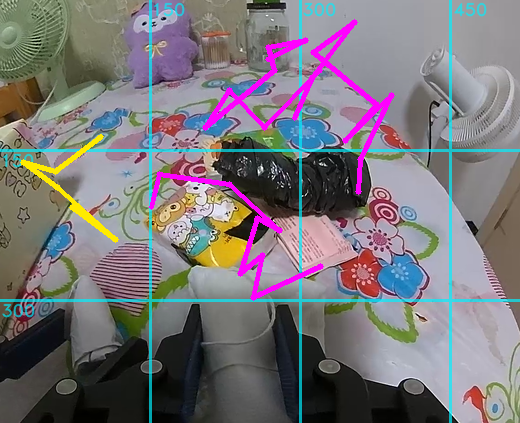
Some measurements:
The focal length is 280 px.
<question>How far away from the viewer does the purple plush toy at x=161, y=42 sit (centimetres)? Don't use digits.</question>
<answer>Forty-four centimetres.</answer>
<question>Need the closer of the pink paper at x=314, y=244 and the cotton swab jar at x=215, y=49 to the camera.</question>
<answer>The pink paper.</answer>
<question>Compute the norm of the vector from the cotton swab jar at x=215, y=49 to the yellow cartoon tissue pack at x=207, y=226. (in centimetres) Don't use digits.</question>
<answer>Forty-eight centimetres.</answer>
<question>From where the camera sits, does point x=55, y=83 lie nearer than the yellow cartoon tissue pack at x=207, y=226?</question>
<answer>No.</answer>
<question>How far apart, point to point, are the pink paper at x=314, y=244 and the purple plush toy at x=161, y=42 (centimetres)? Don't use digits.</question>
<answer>Forty-eight centimetres.</answer>
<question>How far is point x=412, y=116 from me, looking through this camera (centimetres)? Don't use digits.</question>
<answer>Seventy-one centimetres.</answer>
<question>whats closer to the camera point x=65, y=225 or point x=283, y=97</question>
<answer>Point x=65, y=225.</answer>
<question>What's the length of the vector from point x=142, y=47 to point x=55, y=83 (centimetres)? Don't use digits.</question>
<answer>Twenty-one centimetres.</answer>
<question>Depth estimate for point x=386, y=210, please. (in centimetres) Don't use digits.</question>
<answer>Twenty-one centimetres.</answer>
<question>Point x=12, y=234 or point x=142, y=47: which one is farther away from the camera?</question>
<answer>Point x=142, y=47.</answer>
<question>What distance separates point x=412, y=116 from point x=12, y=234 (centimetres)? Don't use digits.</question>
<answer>Ninety centimetres.</answer>
